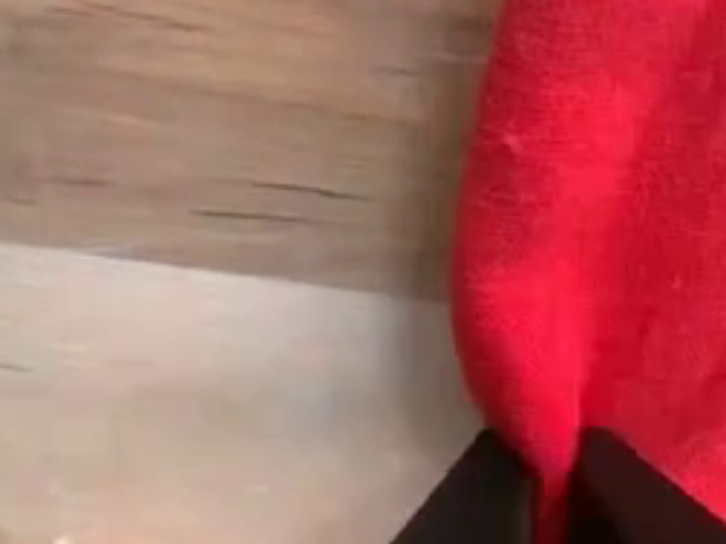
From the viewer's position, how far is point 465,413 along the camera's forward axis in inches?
3.63

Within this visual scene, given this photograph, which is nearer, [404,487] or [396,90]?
[396,90]

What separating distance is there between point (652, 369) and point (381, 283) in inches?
1.22

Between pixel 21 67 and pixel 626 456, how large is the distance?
2.51 inches

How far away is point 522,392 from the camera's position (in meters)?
0.088

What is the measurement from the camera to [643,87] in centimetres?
8.0

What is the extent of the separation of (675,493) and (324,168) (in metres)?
0.042

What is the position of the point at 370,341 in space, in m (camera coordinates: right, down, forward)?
(0.001, 0.006, 0.086)

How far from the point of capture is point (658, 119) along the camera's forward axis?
8.2 centimetres

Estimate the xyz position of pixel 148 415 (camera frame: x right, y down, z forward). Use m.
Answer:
(-0.020, 0.014, 0.091)

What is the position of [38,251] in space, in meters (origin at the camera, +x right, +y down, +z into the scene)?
(-0.027, -0.002, 0.081)

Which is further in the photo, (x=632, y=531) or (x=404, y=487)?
(x=404, y=487)

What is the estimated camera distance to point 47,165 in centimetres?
7.7

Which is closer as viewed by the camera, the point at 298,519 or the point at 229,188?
the point at 229,188

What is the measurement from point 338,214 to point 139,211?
1.6cm

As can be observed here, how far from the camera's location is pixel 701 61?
0.080m

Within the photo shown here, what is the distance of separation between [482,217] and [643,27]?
2.1 cm

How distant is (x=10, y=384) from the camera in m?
0.089

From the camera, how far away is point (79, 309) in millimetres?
84

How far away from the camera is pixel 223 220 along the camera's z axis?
80mm
